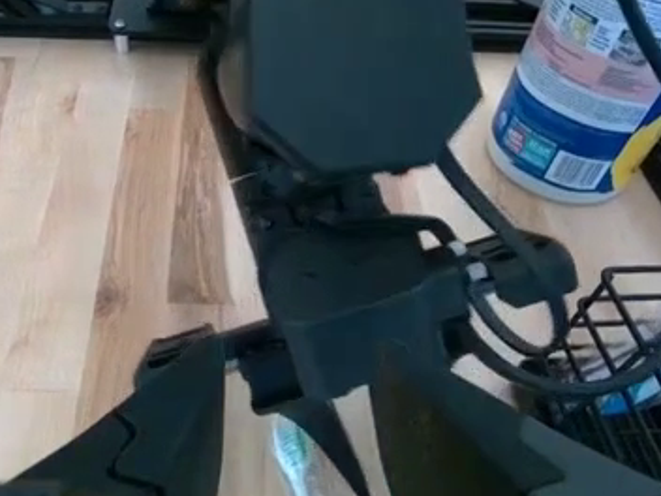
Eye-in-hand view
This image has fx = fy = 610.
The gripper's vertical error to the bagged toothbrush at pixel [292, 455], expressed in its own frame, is 14.8 centimeters down.
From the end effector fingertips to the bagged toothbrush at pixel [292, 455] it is 21.8 centimeters.
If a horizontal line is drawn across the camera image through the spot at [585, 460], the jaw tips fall above it.
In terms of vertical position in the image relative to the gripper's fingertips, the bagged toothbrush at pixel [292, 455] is further down.
